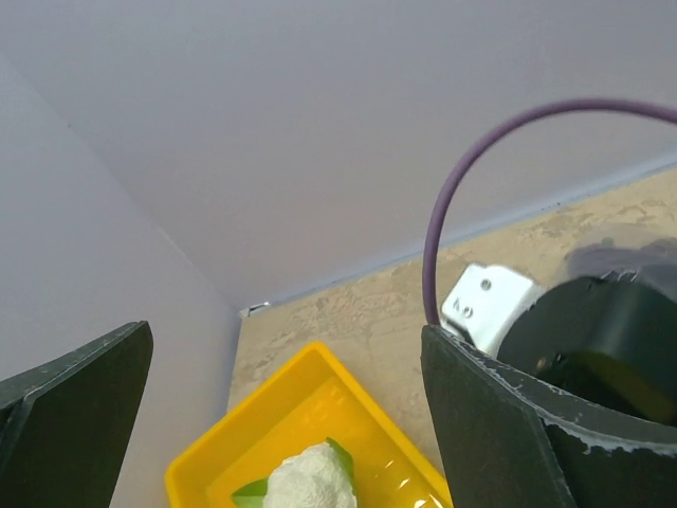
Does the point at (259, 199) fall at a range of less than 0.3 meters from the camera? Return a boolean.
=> false
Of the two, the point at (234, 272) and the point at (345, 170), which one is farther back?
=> Farther: the point at (234, 272)
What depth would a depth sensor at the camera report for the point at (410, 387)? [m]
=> Somewhere near 0.539 meters.
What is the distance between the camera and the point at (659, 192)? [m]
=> About 0.576 meters.
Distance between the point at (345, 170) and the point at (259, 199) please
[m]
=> I get 0.129 meters.
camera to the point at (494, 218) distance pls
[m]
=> 0.663 meters or so.
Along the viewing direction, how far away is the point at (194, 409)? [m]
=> Its depth is about 0.614 meters.
